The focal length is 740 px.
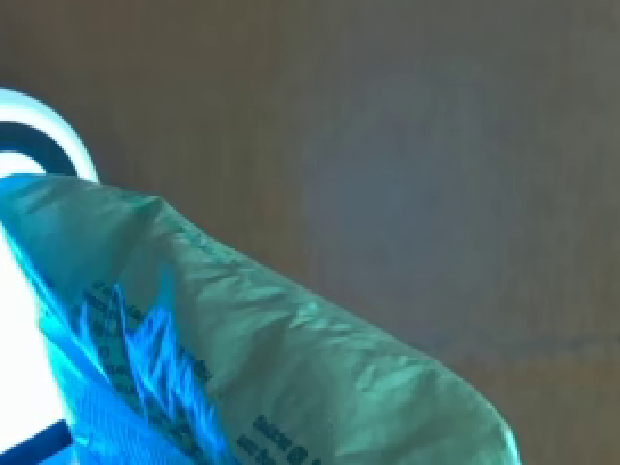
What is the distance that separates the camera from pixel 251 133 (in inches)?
8.60

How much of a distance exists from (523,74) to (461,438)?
0.13m

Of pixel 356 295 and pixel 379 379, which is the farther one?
pixel 356 295

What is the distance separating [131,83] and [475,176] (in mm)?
107

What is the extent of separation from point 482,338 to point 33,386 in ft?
0.38

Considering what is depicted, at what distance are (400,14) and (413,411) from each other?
5.51 inches

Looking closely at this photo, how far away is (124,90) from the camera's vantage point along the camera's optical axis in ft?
0.76

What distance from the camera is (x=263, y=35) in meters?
0.21

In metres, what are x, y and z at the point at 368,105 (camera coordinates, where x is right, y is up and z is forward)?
(0.016, 0.034, 0.203)

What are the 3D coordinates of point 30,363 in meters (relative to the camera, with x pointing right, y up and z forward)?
(-0.060, -0.029, 0.164)

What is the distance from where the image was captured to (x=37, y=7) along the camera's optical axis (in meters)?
0.24

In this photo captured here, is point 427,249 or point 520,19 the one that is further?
point 427,249

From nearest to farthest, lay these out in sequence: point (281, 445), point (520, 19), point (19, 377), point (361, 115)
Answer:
point (281, 445) → point (19, 377) → point (520, 19) → point (361, 115)

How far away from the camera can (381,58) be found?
199mm

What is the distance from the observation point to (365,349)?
8.2cm

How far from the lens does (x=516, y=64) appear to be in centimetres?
18.5

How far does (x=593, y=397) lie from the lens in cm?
19.5
